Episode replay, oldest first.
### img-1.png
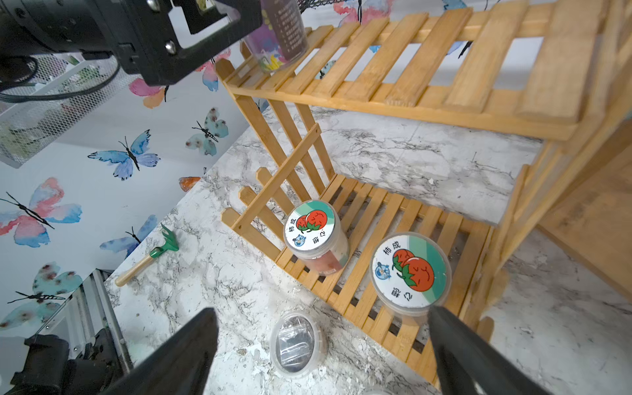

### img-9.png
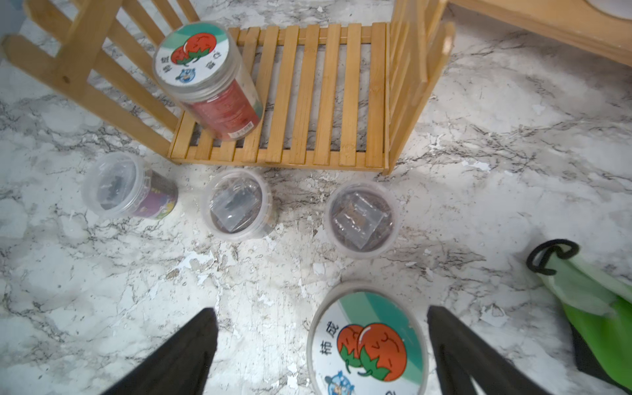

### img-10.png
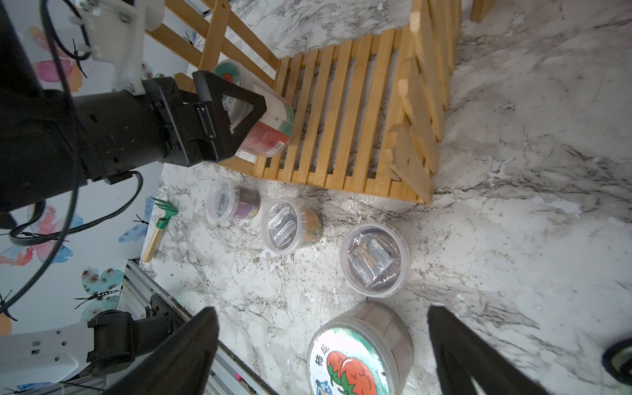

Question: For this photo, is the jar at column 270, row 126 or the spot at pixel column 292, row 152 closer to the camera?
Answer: the jar at column 270, row 126

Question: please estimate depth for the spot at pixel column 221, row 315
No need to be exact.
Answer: 42 cm

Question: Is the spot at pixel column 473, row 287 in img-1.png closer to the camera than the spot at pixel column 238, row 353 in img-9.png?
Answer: no

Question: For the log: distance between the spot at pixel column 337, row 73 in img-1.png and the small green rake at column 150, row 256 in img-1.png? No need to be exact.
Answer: 60 cm

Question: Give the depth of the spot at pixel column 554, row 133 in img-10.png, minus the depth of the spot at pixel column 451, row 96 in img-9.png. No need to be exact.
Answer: -9 cm

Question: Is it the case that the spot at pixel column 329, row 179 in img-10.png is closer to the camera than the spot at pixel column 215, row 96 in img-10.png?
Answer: no

